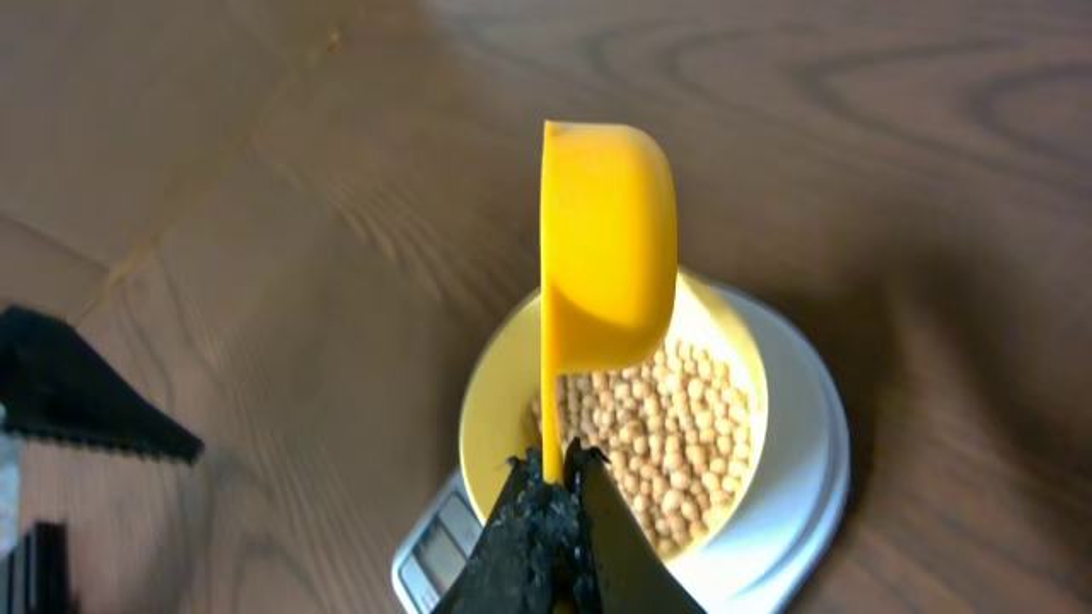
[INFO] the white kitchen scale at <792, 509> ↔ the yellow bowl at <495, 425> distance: 0.116 metres
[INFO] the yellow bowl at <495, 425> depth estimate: 0.233 metres
